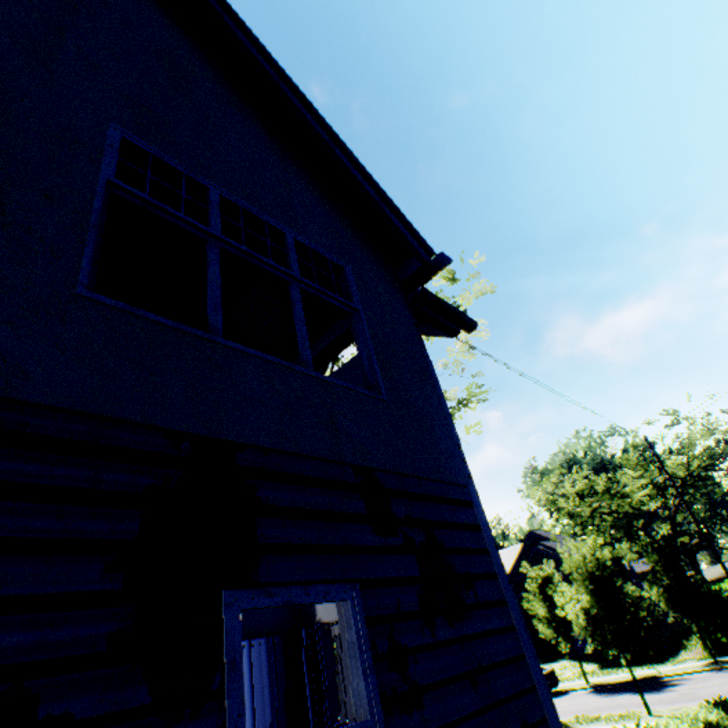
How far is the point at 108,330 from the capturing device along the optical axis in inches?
107

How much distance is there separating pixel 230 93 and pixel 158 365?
191 inches

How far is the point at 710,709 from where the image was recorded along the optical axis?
11929mm

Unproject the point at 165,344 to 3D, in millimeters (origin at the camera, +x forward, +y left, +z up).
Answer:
(2976, 1348, 128)

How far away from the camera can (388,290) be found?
627 centimetres

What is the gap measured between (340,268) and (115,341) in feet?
11.0

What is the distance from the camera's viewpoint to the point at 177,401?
110 inches

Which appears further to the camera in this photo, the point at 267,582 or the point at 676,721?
the point at 676,721

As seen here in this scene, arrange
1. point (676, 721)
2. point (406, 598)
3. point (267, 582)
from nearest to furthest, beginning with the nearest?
point (267, 582) → point (406, 598) → point (676, 721)

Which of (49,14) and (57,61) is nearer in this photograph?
(57,61)

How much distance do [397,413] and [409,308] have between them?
7.96 ft

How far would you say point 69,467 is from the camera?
84.5 inches

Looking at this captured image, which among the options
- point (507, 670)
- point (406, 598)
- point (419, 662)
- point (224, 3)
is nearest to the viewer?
point (419, 662)

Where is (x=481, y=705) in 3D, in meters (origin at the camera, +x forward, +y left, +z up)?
(3.23, -0.88, -2.55)

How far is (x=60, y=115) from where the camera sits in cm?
347

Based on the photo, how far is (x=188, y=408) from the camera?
2831mm

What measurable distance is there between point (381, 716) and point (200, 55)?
24.5 ft

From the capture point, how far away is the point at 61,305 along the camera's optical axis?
8.51 ft

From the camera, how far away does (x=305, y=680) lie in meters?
6.53

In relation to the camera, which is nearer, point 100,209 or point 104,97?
point 100,209

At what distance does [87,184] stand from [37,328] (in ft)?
4.71

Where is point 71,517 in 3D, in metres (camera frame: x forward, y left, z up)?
(2.03, 1.38, -0.72)

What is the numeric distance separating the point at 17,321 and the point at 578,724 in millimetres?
22769
